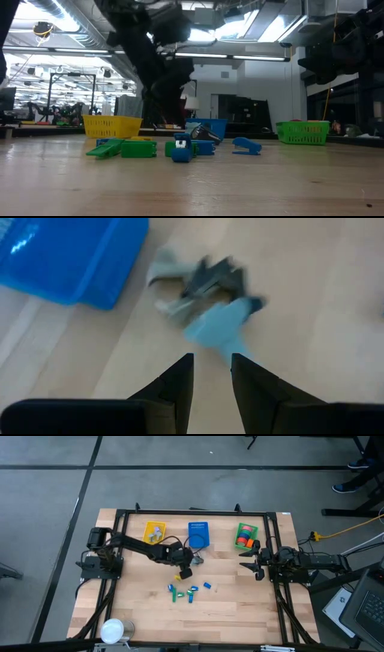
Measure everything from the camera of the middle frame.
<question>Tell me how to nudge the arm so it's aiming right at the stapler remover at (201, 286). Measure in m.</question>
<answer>Translate 0.005 m to the left and 0.037 m up.</answer>
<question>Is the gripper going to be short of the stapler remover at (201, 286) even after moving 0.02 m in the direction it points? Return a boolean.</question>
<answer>True</answer>
